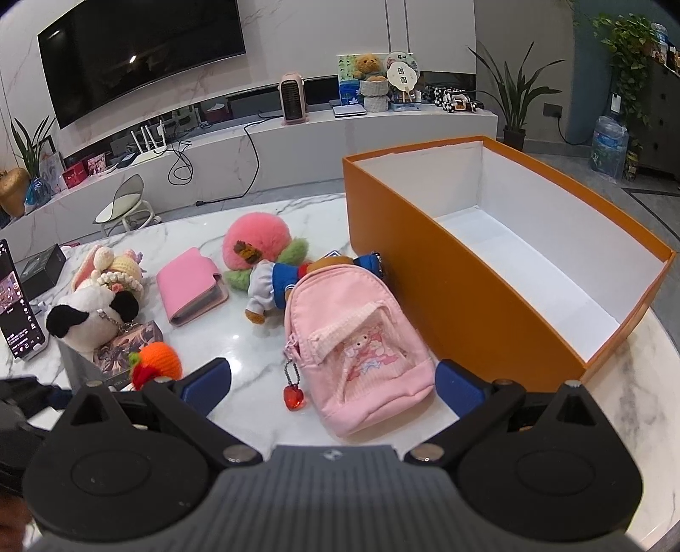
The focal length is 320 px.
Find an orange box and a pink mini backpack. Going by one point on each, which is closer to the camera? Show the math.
Orange box: pixel (518, 273), depth ~ 33.1 cm
Pink mini backpack: pixel (366, 367), depth ~ 22.3 cm
Compare the depths: 22.3 < 33.1
Closer to the camera: pink mini backpack
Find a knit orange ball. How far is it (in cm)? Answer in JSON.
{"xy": [157, 359], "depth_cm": 23.0}
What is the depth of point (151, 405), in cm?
7.3
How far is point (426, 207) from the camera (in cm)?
40.4
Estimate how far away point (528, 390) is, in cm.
15.9
